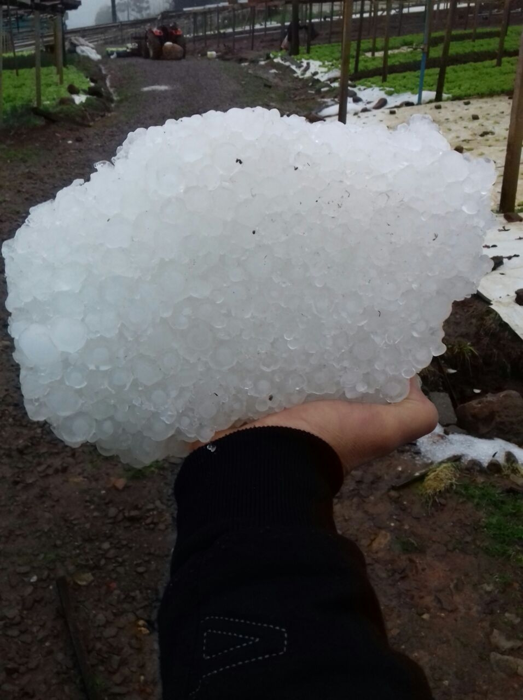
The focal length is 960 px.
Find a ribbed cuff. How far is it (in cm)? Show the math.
Pixel: (258, 482)
Opposite edges: (174, 495), (342, 470)
Size in pixels = sqrt((342 - 174)**2 + (495 - 470)**2) = 170 px
Physical size ~ 8.5 cm
Depth = focal length * physical size / size in pixels = 960 * 8.5 / 170 = 48.0 cm
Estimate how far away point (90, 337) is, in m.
0.50
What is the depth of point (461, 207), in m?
0.56
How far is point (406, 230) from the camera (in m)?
0.54
